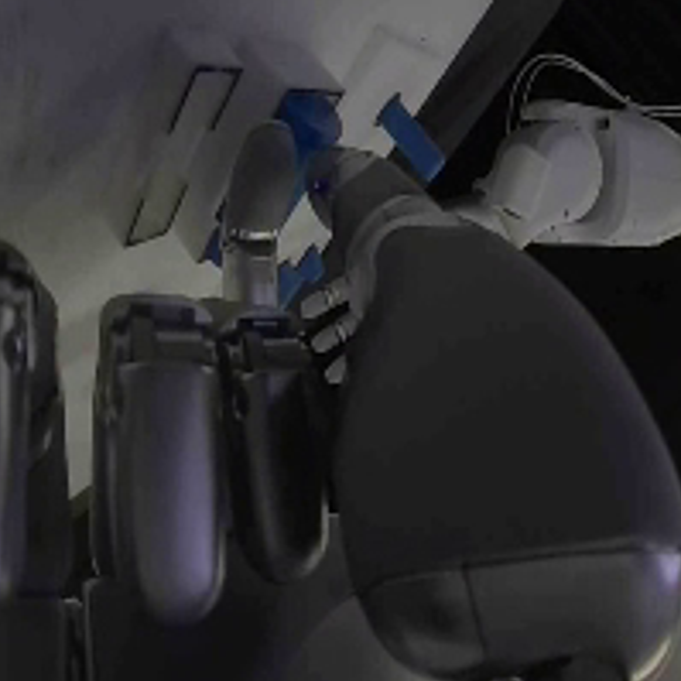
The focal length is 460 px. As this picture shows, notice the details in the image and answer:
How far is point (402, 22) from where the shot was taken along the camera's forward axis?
198 millimetres

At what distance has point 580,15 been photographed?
1076 mm

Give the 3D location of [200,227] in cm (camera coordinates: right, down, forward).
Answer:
(-4.9, -3.1, 15.3)

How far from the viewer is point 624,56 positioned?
1068 mm

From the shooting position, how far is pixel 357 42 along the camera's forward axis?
17.9 centimetres

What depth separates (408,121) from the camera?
0.245 m

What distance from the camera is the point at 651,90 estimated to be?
1063 mm

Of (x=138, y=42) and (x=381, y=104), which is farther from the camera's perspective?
(x=381, y=104)

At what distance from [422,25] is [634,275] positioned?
1087 millimetres

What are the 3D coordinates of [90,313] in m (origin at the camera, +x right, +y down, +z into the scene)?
(-0.096, -0.006, 0.162)

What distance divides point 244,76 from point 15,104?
61 millimetres

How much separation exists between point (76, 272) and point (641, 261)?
125.8 cm

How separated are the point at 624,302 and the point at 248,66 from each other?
1.205 meters

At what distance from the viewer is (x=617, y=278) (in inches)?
41.52

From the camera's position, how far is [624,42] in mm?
1063

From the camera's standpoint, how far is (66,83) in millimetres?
84

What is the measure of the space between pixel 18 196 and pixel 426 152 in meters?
0.206

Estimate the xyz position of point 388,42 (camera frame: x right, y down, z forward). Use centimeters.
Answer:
(2.3, -11.0, 19.4)

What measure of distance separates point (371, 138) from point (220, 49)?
0.559ft
